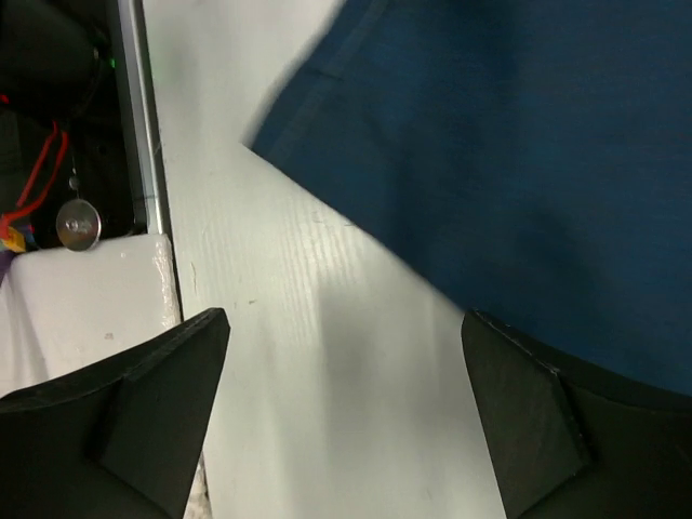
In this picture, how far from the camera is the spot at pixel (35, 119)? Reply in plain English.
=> 24.3 centimeters.
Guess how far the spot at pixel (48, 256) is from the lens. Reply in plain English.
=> The spot at pixel (48, 256) sits about 26.2 centimeters away.
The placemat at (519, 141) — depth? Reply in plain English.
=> Looks like 21.2 centimeters.
